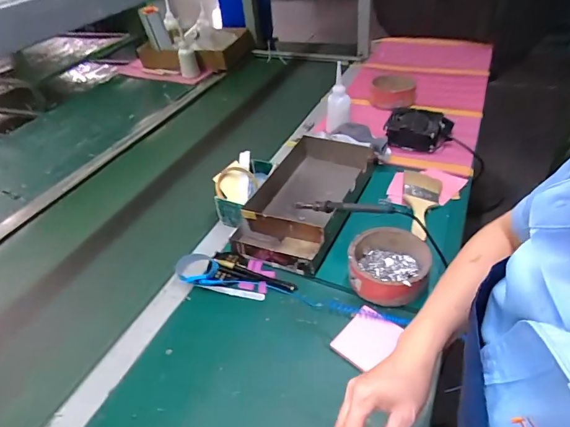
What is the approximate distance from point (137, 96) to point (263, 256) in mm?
965

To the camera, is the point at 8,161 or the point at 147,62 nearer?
the point at 8,161

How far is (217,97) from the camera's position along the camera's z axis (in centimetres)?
124.4

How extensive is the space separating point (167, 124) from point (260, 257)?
2.246ft

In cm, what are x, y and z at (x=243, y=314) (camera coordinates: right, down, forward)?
(-6.4, 15.7, 61.0)

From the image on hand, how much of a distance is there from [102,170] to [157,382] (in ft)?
2.185

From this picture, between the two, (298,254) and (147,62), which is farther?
(147,62)

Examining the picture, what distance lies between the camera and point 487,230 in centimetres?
43.4

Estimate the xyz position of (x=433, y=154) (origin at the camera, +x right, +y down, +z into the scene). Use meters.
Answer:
(0.340, -0.136, 0.902)

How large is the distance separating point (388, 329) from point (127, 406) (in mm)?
364

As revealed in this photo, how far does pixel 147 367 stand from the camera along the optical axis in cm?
55.3

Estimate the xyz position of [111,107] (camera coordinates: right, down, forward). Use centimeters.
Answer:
(-58.1, -35.6, 131.9)

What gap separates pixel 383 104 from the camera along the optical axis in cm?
108.4

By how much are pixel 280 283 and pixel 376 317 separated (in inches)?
6.40

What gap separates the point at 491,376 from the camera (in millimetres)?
274

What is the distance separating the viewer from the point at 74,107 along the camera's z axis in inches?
52.59

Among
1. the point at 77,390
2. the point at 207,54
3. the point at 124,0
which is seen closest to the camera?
the point at 124,0

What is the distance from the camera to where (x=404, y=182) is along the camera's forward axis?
0.779 meters

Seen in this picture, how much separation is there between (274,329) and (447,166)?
55.1 cm

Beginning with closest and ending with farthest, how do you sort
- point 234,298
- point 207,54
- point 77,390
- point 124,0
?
1. point 124,0
2. point 77,390
3. point 234,298
4. point 207,54

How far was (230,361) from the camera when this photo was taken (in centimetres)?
55.2

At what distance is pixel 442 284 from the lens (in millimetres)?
419

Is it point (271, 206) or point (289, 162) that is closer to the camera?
point (271, 206)
